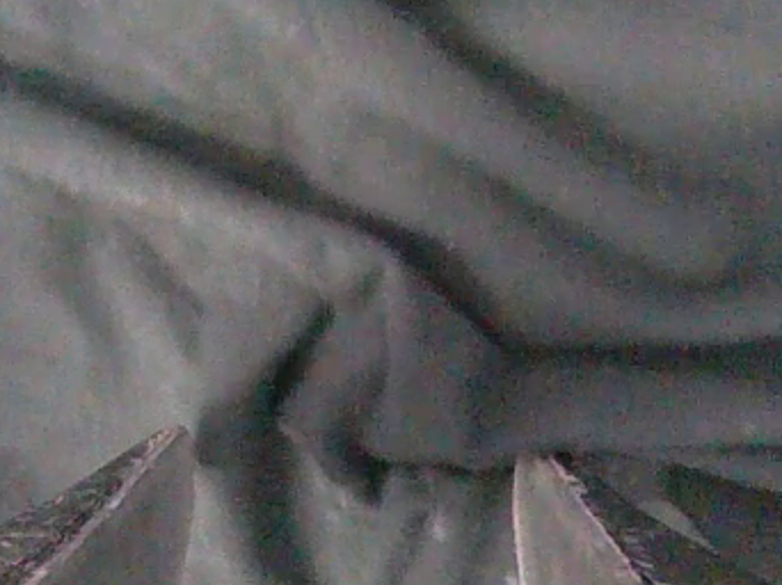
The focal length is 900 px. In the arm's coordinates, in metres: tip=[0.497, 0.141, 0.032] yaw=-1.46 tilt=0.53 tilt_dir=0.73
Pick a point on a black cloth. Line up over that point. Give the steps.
Black cloth: pixel (396, 142)
Spot straight below the gripper: (357, 438)
Gap right in the picture ≈ 0.007 m
Gap up in the picture ≈ 0.051 m
Picture right, in the arm's axes = (cos(yaw), sin(yaw)) = (cos(-1.46), sin(-1.46)) = (0.111, -0.994)
Picture up, in the arm's axes = (-sin(yaw), cos(yaw)) = (0.994, 0.111)
Move = gap right · picture right + gap up · picture up = 0.007 · (0.111, -0.994) + 0.051 · (0.994, 0.111) = (0.051, -0.001) m
Goal = tip + move = (0.497, 0.141) + (0.051, -0.001) = (0.548, 0.140) m
Distance to move = √(0.051² + (-0.001)²) = 0.051 m
Lined up to begin with (within 0.02 m)? 0.051 ≥ 0.02, so no
